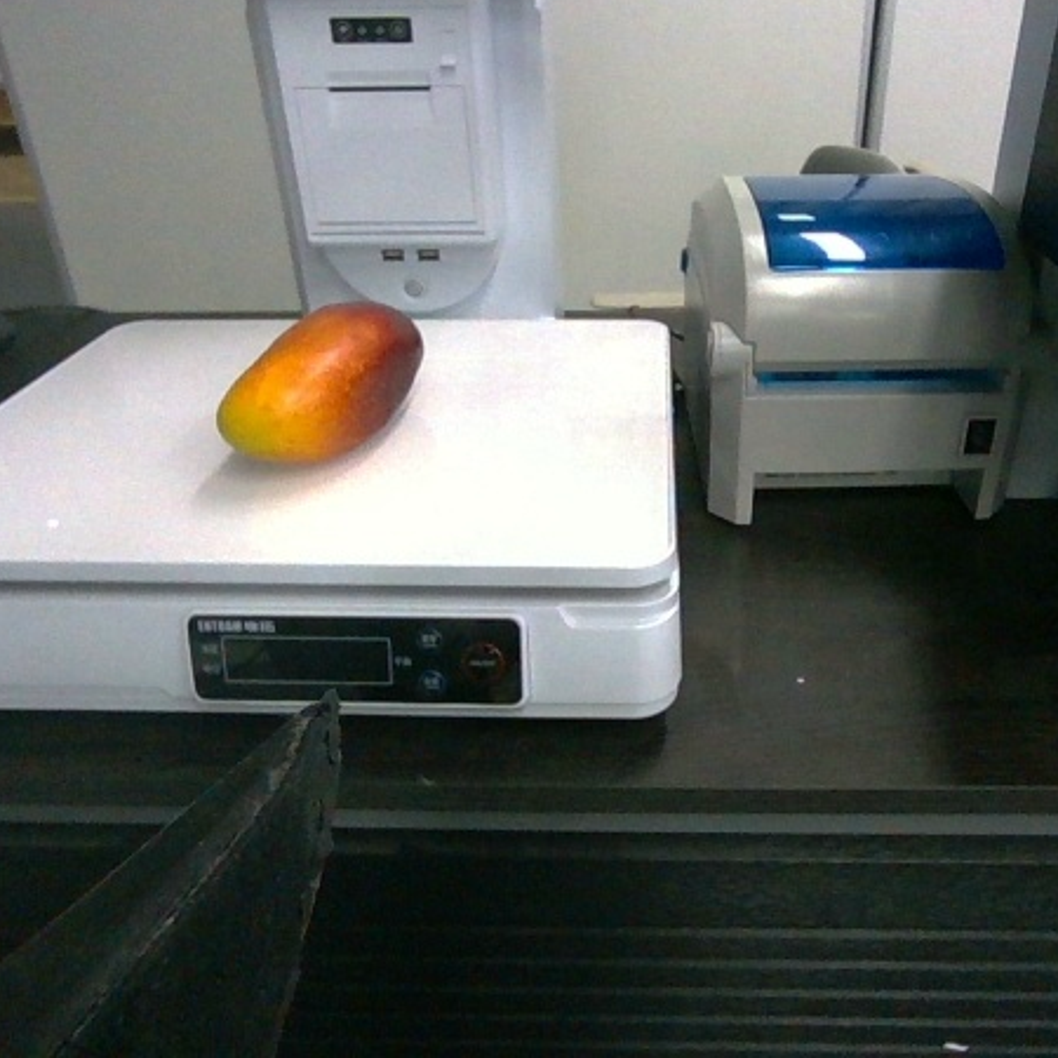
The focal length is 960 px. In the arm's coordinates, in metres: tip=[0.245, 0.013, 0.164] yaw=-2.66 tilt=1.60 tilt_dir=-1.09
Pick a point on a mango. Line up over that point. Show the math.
Mango: at (323, 384)
Where the gripper would land: below the picture
Gap right in the picture ≈ -0.142 m
Gap up in the picture ≈ 0.304 m
Picture right, in the arm's axes = (cos(yaw), sin(yaw)) = (cos(-2.66), sin(-2.66)) = (-0.886, -0.463)
Picture up, in the arm's axes = (-sin(yaw), cos(yaw)) = (0.463, -0.886)
Move = gap right * picture right + gap up * picture up = -0.142 * (-0.886, -0.463) + 0.304 * (0.463, -0.886) = (0.267, -0.204) m
Goal = tip + move = (0.245, 0.013) + (0.267, -0.204) = (0.512, -0.191) m
Distance to move = sqrt(0.267^2 + (-0.204)^2) = 0.336 m
Lined up before the move (within 0.02 m)? 0.336 >= 0.02, so no
